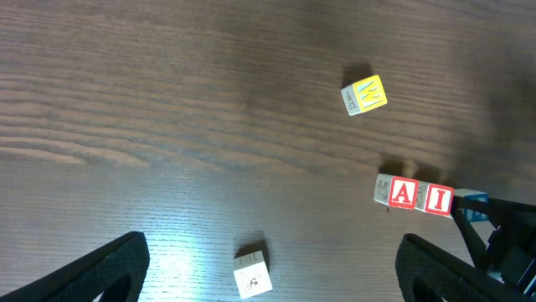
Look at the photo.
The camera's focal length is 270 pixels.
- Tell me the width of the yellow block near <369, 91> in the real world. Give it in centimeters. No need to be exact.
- 3 cm
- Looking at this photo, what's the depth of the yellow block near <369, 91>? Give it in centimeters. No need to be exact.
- 26 cm
